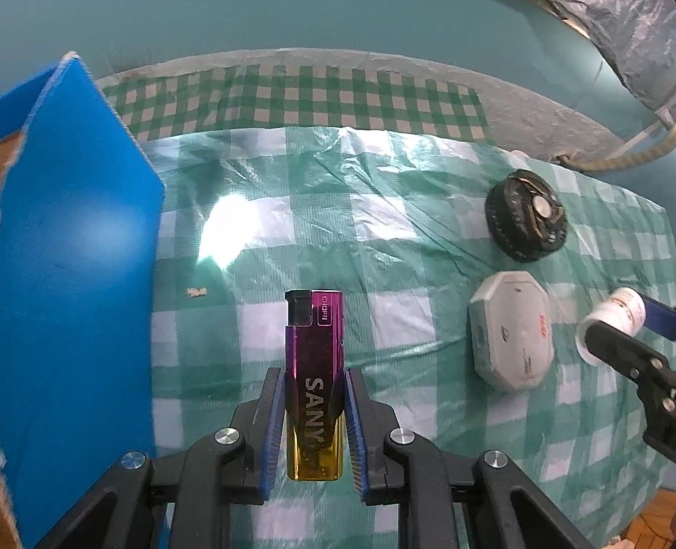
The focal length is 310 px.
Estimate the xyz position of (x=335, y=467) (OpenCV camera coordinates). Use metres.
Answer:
(0.000, 0.077, 0.109)

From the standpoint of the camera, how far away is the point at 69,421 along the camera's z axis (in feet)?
0.206

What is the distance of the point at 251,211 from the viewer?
167 mm

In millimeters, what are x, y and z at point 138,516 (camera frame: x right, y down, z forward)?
(-41, 51, 40)

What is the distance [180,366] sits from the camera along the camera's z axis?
0.468 feet

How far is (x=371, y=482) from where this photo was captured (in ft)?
0.202

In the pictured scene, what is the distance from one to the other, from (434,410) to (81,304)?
0.173m

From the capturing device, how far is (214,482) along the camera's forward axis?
0.053m

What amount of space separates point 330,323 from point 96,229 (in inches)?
3.90

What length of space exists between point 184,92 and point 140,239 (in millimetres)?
630

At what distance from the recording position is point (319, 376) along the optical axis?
4.47 inches

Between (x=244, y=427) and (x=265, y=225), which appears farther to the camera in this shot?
(x=265, y=225)

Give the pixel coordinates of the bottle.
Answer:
(616, 311)

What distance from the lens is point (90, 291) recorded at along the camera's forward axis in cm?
8.8

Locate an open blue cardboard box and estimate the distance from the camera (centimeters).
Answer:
(73, 269), 7.7 centimeters

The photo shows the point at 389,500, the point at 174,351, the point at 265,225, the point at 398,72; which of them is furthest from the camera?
the point at 398,72

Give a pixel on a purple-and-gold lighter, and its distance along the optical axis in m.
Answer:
(314, 360), 0.114 m

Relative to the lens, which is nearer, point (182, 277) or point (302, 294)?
point (302, 294)

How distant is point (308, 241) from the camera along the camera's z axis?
16.7 cm

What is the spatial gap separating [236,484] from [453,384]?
0.442 ft
